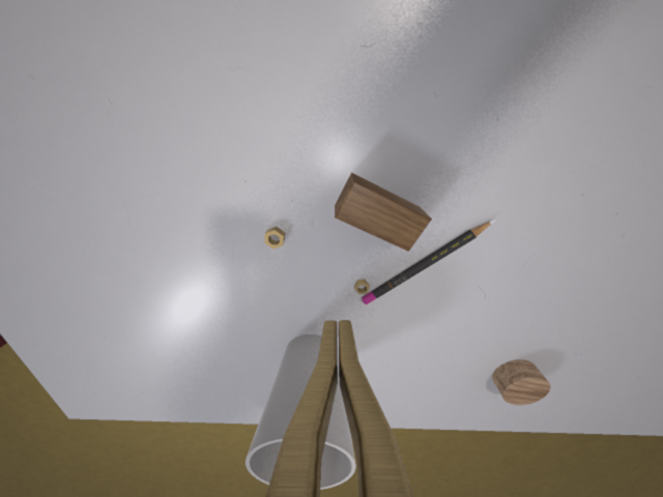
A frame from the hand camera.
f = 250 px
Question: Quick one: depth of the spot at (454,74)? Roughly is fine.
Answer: 16 cm.

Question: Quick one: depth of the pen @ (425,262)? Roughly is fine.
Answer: 22 cm.

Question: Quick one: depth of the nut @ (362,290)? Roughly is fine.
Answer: 24 cm.

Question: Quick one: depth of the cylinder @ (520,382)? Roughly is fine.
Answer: 28 cm.

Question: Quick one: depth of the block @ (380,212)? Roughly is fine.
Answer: 18 cm.

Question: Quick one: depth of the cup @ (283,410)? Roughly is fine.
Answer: 20 cm.

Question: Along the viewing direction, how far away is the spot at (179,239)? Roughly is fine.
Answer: 22 cm.

